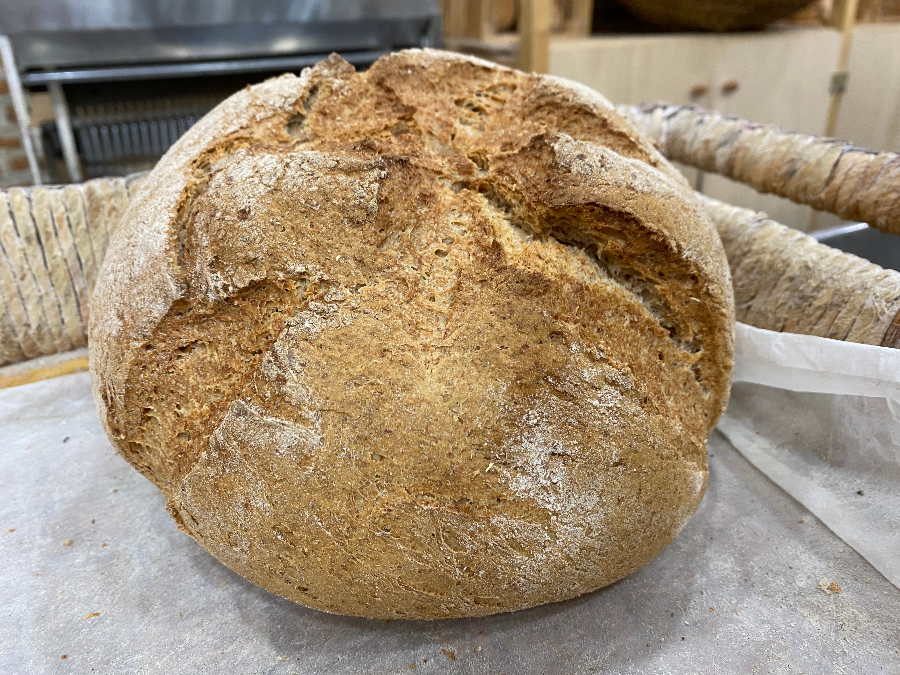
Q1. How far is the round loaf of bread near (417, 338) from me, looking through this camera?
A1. 11.2 in

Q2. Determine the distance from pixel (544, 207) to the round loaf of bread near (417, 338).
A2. 2.8 in

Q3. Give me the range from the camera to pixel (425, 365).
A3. 11.1 in

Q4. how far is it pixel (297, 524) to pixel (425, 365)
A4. 2.9 in

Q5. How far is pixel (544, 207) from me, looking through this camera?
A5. 11.8 in

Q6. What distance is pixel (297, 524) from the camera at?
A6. 11.1 in

